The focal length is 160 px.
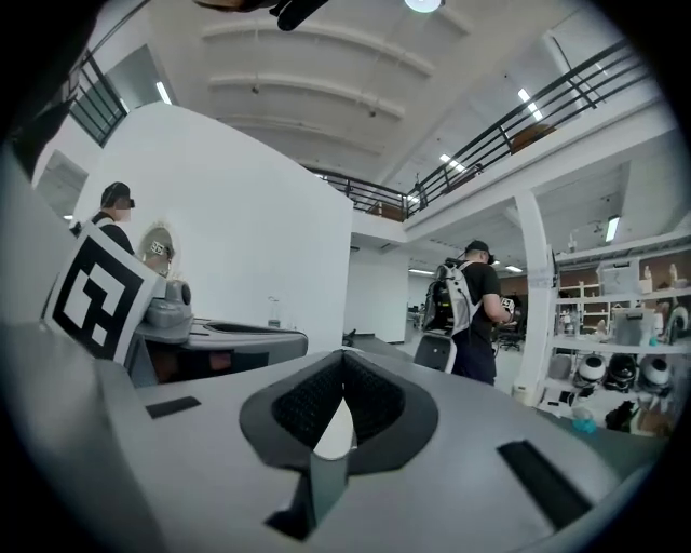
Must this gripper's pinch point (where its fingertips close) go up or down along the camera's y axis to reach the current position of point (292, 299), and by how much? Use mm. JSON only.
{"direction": "down", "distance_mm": 132}

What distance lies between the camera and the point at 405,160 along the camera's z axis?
3.459m

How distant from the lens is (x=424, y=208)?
2.682 m

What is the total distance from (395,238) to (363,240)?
73.0 centimetres

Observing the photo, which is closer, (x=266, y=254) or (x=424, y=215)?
(x=266, y=254)

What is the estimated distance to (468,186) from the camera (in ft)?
5.852

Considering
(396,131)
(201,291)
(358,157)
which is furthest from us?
(358,157)

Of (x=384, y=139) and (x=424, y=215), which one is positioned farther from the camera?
(x=384, y=139)

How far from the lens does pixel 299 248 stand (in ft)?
3.883

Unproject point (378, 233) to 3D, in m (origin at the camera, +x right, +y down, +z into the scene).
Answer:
(0.630, -0.786, 3.103)

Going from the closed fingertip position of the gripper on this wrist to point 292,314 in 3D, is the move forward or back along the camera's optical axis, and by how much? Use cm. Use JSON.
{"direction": "forward", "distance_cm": 101.0}

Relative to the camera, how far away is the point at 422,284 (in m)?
5.402

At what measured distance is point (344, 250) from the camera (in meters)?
1.384

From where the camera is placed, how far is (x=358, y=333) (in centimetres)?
408.1

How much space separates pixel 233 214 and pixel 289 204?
0.426 meters

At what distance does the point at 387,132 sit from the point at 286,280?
4.726m

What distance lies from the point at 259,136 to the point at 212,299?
17.742 ft

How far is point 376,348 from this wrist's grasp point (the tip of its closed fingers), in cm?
384.2

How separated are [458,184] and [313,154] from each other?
4.366m

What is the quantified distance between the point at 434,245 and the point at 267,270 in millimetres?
3679

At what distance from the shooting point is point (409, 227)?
122.69 inches

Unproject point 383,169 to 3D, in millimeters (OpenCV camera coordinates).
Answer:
(1121, -3133, 4311)

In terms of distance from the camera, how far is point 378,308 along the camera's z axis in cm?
429.0

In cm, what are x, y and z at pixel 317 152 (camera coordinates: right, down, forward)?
(-88.9, -381.4, 440.2)

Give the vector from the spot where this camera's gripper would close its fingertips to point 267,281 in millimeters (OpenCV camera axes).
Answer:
(-538, -2, 952)

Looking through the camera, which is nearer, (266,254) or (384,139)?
(266,254)

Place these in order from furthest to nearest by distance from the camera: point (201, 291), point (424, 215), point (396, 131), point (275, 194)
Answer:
point (396, 131), point (424, 215), point (275, 194), point (201, 291)
